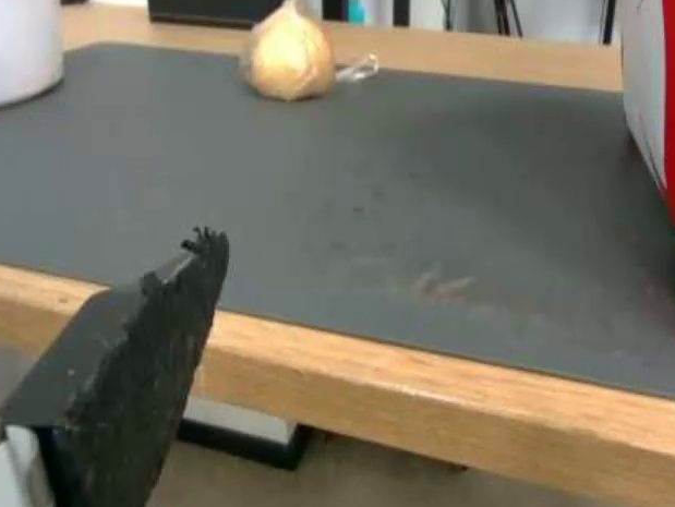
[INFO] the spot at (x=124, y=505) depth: 9 cm
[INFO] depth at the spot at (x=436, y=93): 51 cm
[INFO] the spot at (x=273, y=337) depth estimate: 24 cm
